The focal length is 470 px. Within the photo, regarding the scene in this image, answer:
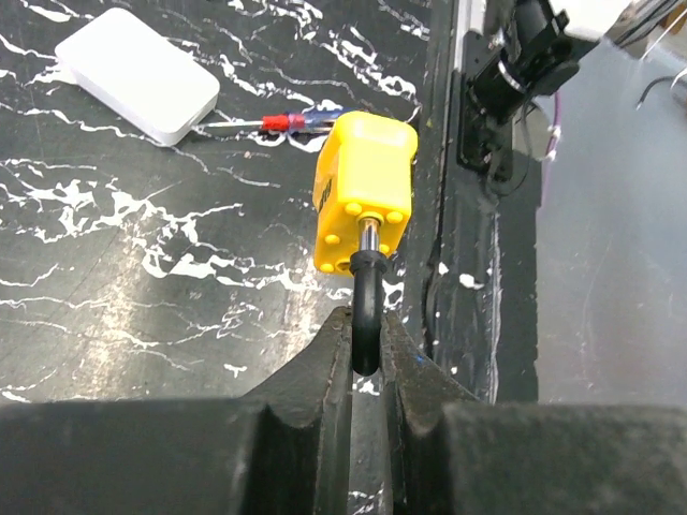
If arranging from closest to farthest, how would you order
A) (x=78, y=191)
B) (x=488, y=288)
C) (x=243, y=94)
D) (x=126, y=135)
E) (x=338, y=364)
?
(x=338, y=364) < (x=78, y=191) < (x=126, y=135) < (x=243, y=94) < (x=488, y=288)

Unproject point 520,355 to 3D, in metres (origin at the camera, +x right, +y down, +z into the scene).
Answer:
(0.175, 0.097, 0.446)

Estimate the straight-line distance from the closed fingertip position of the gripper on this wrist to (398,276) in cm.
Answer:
28.2

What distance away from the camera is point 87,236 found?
34.6 centimetres

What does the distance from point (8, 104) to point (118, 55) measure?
86mm

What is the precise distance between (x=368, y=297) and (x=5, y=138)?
34.8cm

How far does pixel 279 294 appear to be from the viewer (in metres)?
0.382

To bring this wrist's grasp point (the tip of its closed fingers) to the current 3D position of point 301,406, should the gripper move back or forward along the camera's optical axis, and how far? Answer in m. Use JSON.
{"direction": "back", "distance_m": 0.077}

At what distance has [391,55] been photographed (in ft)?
1.684

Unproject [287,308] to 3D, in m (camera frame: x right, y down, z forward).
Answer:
(-0.045, 0.041, 0.381)

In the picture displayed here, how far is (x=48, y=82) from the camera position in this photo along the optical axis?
1.218 feet

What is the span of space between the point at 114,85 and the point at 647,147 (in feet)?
2.213

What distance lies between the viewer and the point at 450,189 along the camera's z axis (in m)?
0.486

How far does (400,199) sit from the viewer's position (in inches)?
5.28

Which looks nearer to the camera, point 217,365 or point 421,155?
point 217,365

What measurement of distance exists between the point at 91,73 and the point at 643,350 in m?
0.610

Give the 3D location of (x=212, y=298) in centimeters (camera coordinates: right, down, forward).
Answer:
(-10.0, 3.2, 36.2)

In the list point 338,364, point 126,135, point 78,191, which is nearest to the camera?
point 338,364

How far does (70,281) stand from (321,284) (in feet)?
0.602

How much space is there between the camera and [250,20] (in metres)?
0.459

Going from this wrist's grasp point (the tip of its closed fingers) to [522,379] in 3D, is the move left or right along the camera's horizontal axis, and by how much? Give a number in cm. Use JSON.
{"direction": "right", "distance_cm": 16.6}

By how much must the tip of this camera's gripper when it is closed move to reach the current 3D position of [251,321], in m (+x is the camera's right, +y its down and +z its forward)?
(-0.078, 0.031, 0.218)

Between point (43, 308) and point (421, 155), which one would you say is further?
point (421, 155)

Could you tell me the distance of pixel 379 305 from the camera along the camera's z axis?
127 millimetres

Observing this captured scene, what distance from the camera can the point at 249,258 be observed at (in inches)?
15.07

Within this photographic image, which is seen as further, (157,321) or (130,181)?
(130,181)

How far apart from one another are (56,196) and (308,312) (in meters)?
0.204
